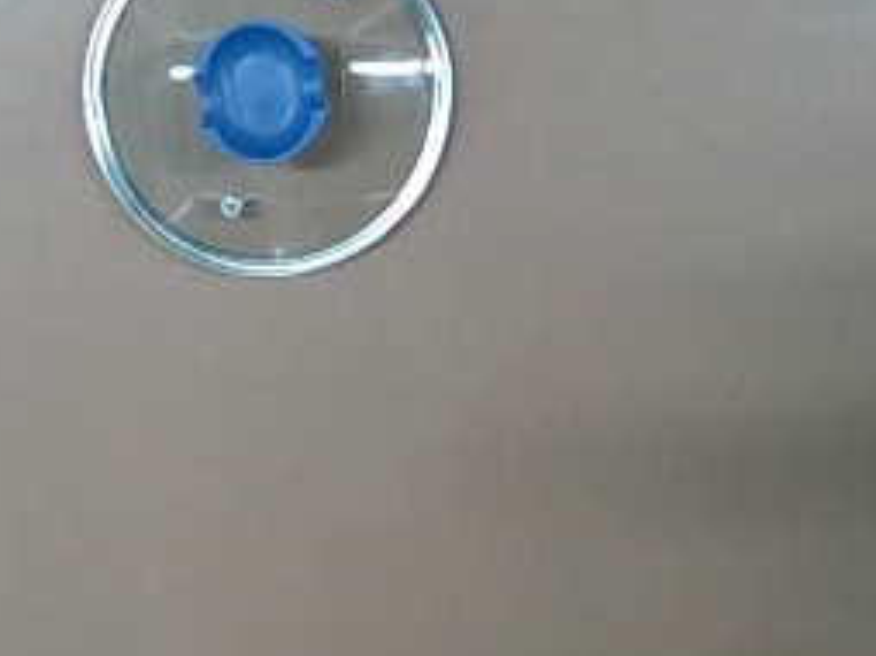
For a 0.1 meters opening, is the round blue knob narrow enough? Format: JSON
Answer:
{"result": true}
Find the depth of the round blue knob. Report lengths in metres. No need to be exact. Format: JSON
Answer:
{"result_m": 0.58}
